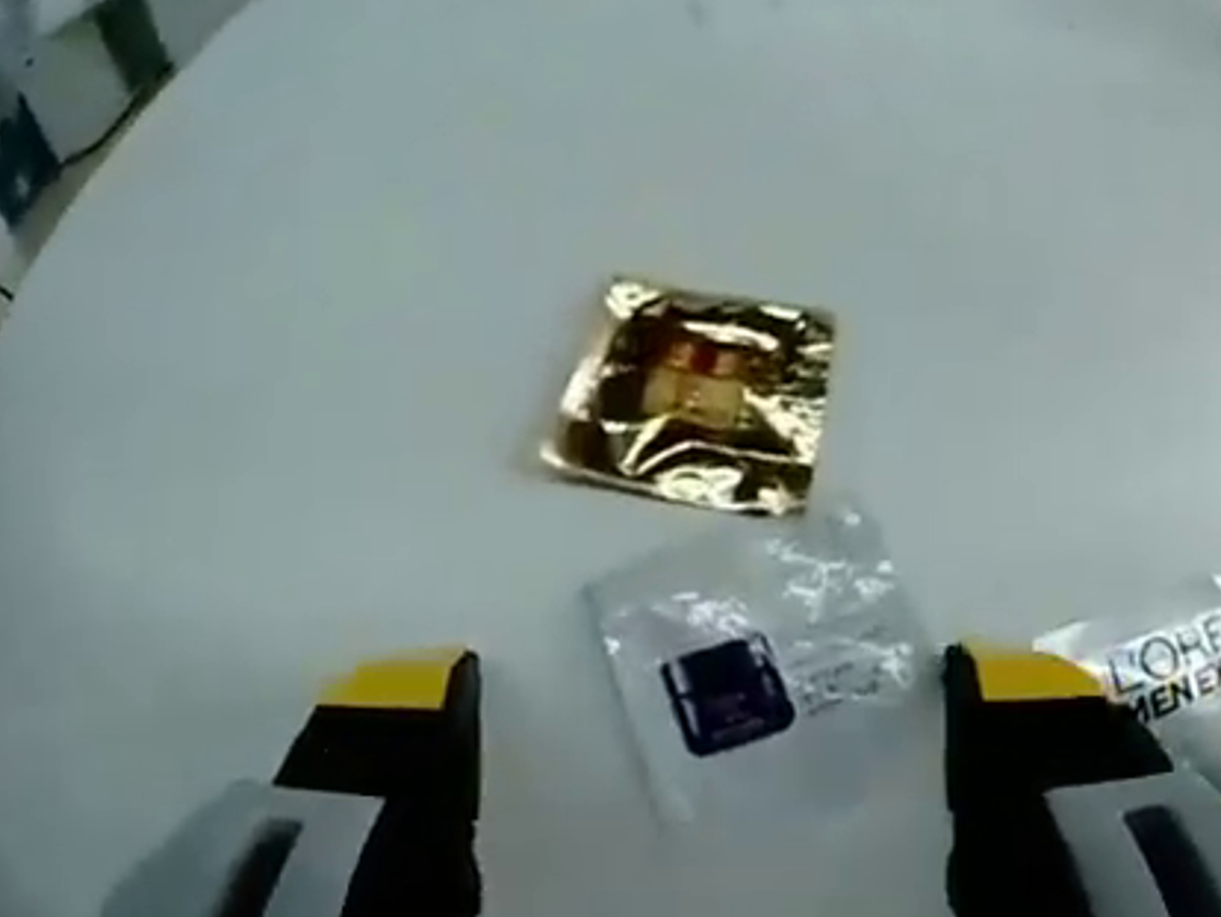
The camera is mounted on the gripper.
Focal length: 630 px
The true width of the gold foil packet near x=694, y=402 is 6.4 cm.
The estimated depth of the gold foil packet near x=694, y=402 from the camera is 15.5 cm.
